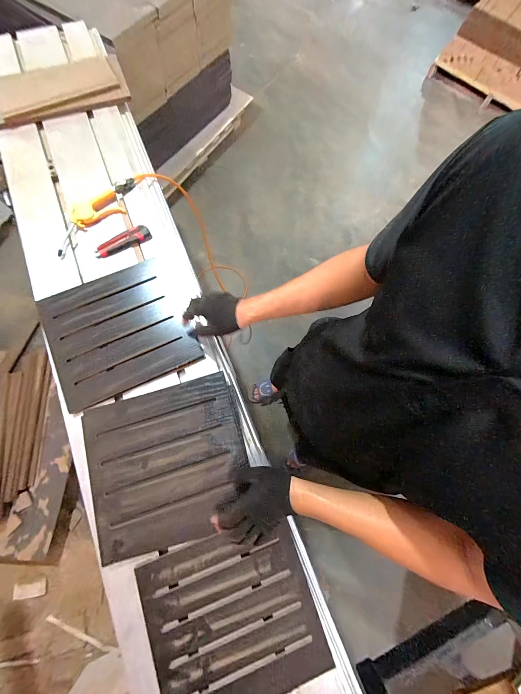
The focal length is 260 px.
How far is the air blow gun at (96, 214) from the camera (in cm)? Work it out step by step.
Edges: (135, 177), (59, 258)
True size across the line of sight ~ 29.4 cm
Size in pixels = sqrt((135 - 59)**2 + (258 - 177)**2) = 111 px
Distance = focal length * true size / size in pixels = 260 * 29.4 / 111 = 68.9 cm
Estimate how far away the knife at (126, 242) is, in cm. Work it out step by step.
Edges: (95, 252), (150, 232)
True size across the line of sight ~ 15.4 cm
Size in pixels = sqrt((150 - 95)**2 + (252 - 232)**2) = 59 px
Distance = focal length * true size / size in pixels = 260 * 15.4 / 59 = 67.9 cm
